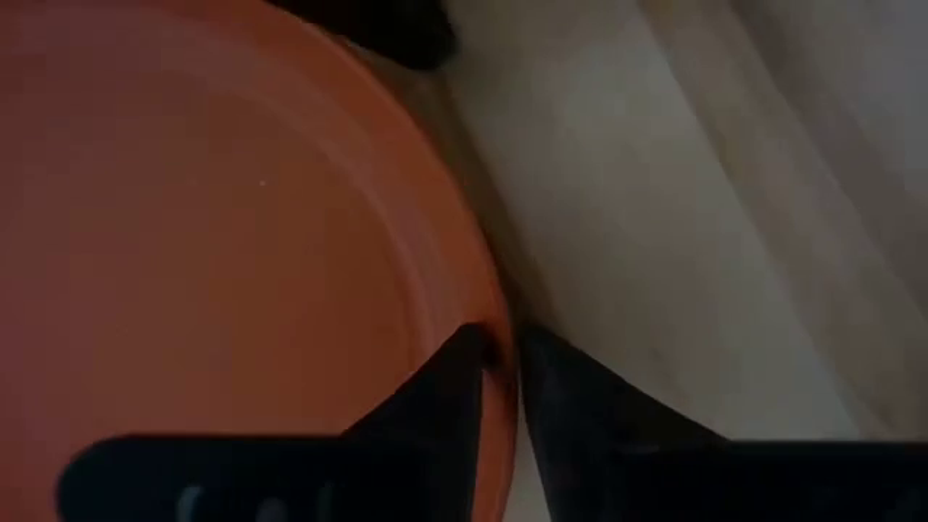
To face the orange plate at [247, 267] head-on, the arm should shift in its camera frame up.
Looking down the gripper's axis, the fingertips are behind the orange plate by 1.9 centimeters.
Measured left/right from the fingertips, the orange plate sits 6.8 centimeters to the left.
